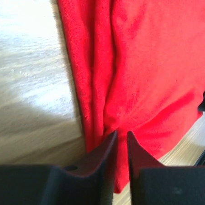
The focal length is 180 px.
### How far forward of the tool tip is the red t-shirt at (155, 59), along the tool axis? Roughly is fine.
6 cm

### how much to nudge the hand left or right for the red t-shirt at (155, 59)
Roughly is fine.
right: 3 cm

